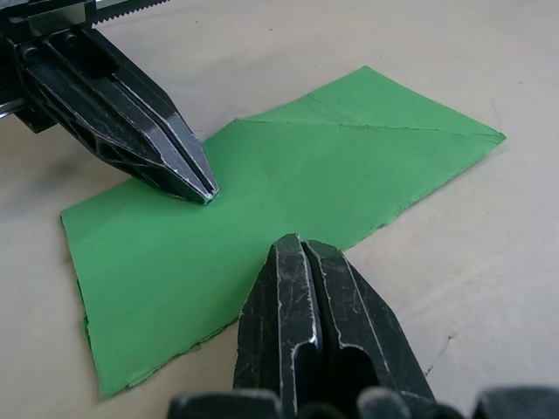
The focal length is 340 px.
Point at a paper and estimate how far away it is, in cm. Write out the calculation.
Location: (325, 168)
Edges: (85, 307), (417, 94)
Apparent size = √((417 − 85)² + (307 − 94)²) = 394 px
Physical size ≈ 15.2 cm
Depth = focal length × physical size ÷ apparent size = 340 × 15.2 ÷ 394 = 13.1 cm
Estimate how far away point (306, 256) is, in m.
0.080
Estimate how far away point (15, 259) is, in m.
0.116
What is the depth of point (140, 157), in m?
0.109
